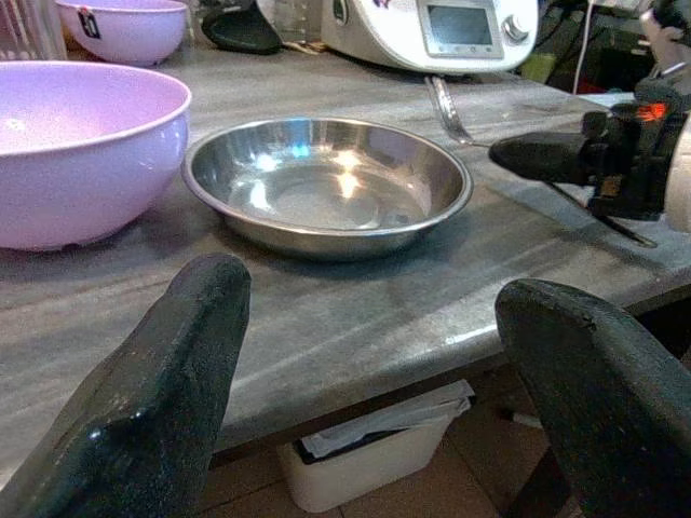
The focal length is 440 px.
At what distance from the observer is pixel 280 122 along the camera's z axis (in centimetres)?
29.2

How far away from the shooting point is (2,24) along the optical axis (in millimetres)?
321

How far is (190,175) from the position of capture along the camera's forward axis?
21.9 cm

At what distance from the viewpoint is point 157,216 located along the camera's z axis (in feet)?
0.787

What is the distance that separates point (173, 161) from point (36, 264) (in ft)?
0.261

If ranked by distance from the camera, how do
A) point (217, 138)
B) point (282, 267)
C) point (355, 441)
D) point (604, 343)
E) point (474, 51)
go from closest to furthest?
point (604, 343), point (282, 267), point (217, 138), point (474, 51), point (355, 441)

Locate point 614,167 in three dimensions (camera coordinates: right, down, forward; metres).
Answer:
(0.140, -0.048, 0.231)

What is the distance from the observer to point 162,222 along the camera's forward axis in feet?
0.775

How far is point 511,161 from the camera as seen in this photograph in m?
0.276

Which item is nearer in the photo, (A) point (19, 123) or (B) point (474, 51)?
(A) point (19, 123)

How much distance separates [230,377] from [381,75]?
56.7 cm

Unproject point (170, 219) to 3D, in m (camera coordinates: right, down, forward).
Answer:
(-0.099, -0.021, 0.239)

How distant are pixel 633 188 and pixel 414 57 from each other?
0.382 meters

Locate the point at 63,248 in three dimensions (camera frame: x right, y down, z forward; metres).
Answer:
(-0.140, -0.004, 0.211)

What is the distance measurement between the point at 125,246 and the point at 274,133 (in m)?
0.122

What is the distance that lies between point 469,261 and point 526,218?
7.1 centimetres

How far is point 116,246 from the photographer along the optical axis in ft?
0.709

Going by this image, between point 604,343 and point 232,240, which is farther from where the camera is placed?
point 232,240

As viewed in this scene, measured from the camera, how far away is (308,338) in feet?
0.584

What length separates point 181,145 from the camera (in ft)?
0.668

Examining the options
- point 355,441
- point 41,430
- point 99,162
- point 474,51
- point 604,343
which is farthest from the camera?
point 355,441

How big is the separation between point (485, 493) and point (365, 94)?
786 mm

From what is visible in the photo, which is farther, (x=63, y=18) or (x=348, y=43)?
(x=348, y=43)
